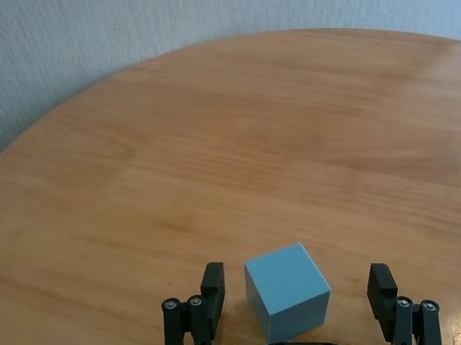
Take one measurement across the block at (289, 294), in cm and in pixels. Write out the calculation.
Actual size ≈ 4.1 cm
Opposite edges: (271, 252), (305, 331)
Size in pixels = √((305 − 271)² + (331 − 252)²) = 86 px
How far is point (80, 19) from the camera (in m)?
0.351
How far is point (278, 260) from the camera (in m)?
0.171
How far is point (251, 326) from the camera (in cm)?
17.8
